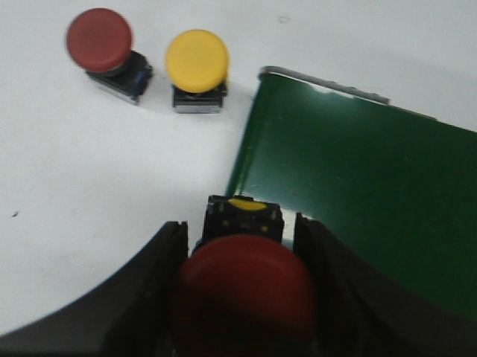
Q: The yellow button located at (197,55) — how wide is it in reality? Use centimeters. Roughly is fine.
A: Maybe 4 cm.
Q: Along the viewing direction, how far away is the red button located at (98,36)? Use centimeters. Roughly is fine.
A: It's roughly 21 cm from the lens.
